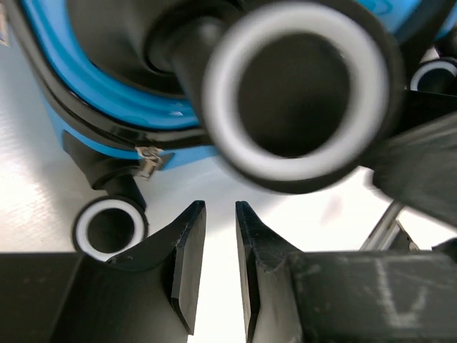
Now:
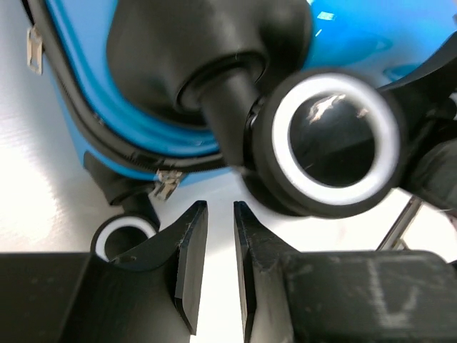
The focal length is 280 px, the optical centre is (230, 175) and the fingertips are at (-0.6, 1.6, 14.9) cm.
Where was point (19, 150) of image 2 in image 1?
out of view
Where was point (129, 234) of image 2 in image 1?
[113, 216]
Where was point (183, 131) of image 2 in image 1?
[160, 101]
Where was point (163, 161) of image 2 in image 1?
[144, 135]
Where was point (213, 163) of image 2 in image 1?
[196, 138]
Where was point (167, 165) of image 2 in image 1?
[148, 140]
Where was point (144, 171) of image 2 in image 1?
[126, 148]
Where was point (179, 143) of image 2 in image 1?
[158, 115]
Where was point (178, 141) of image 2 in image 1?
[157, 112]
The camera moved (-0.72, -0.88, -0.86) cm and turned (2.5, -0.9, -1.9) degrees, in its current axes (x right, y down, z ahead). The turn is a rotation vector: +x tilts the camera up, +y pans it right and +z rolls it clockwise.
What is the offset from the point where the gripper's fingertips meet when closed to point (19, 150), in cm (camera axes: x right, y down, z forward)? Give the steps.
In image 1: out of view, so can't triangulate
Depth by eye ≈ 24.8 cm
Right of the camera ≈ -18.9 cm
Down from the camera ≈ -2.3 cm
Offset = (right, down, depth) − fingertips = (-18.9, -2.3, 24.8) − (-0.6, 1.6, 14.9) = (-18.3, -3.9, 9.9) cm
Would the fingertips close on that exact spot? no
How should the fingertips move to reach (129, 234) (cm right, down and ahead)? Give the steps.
In image 1: (113, 216)
Lens distortion: small
Without the rotation = (113, 216) rotated by (-2.5, 0.9, 1.9) degrees = (116, 224)
Shift in x = 116 − 129 = -13 px
Pixels from centre = 116 − 230 = -114 px
Depth = (focal length × move right − pixels from centre × move ahead) / shift = (280 × (-0.72) − (-114) × (-0.86)) / (-13) = (-201.6 − 98.04) / (-13) = -299.64 / (-13) = 23.0 cm
Right of the camera = (x − centre x) × depth / focal length = (129 − 230) × 23.0 / 280 = -8.3 cm
Down from the camera = (y − centre y) × depth / focal length = (234 − 175) × 23.0 / 280 = 4.8 cm
Offset = (right, down, depth) − fingertips = (-8.3, 4.8, 23.0) − (-0.6, 1.6, 14.9) = (-7.7, 3.2, 8.1) cm
Would the fingertips close on that exact spot? no
